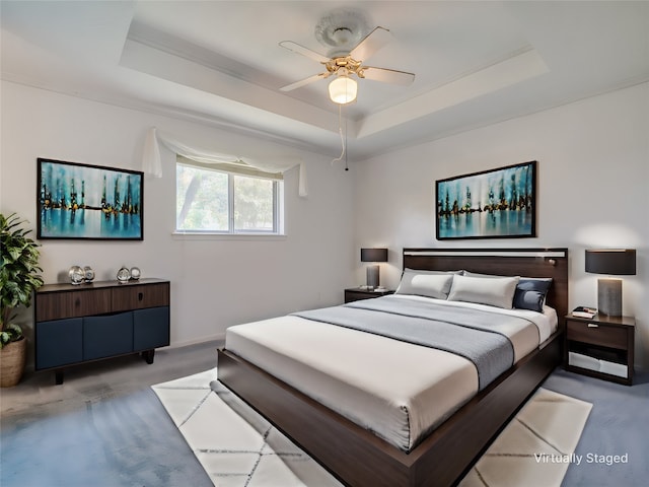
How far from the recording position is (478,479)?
1.70 m

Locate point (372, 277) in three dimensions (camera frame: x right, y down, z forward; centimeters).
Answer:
(75, 53, 517)

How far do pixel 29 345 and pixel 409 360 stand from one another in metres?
3.40

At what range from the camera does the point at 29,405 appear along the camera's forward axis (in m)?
2.45

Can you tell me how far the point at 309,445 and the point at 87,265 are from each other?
9.31 feet

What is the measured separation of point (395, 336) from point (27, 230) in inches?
131

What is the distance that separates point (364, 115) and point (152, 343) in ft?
12.1

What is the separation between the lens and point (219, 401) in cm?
253

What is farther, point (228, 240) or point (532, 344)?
point (228, 240)

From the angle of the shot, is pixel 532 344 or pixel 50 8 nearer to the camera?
pixel 50 8

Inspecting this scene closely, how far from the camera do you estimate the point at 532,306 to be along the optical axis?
3.23m

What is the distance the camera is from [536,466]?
180 cm

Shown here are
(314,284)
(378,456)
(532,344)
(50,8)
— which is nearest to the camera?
(378,456)

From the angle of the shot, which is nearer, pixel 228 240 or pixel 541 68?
pixel 541 68

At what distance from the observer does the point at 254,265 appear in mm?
4543

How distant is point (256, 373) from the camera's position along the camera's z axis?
2309 millimetres

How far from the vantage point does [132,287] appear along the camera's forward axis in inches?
125

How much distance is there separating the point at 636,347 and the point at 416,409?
2961 millimetres

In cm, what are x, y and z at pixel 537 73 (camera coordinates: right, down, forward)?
(190, -151, 296)

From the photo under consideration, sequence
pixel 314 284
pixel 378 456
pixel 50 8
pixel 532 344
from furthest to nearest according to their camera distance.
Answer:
pixel 314 284
pixel 532 344
pixel 50 8
pixel 378 456

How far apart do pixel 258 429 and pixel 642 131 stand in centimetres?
414

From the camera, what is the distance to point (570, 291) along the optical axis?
11.4ft

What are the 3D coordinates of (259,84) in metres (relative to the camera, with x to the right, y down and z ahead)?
(-0.70, -1.71, 3.57)
